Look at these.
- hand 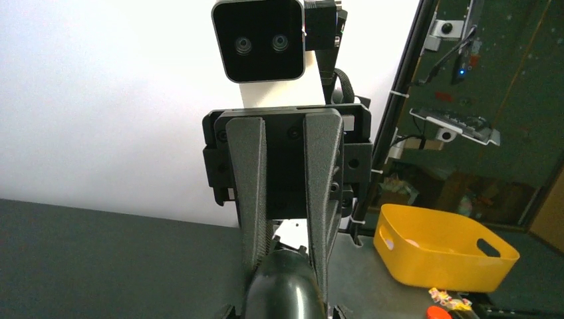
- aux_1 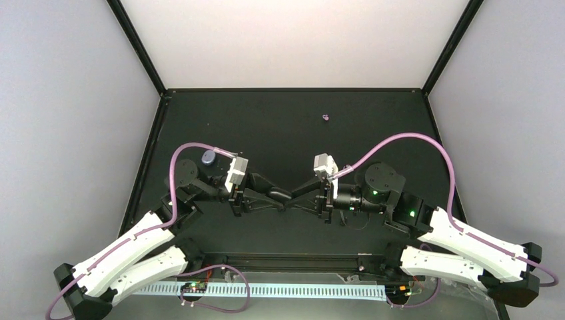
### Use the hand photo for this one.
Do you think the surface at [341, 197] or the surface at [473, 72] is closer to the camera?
The surface at [341, 197]

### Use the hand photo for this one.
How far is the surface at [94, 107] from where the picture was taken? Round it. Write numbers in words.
Sixty-six centimetres

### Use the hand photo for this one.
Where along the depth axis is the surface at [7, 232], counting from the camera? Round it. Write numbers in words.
Fifty-eight centimetres

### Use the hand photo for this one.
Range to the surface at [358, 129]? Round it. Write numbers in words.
Nineteen centimetres

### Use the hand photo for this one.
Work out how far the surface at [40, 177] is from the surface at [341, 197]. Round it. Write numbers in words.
Eighty-two centimetres

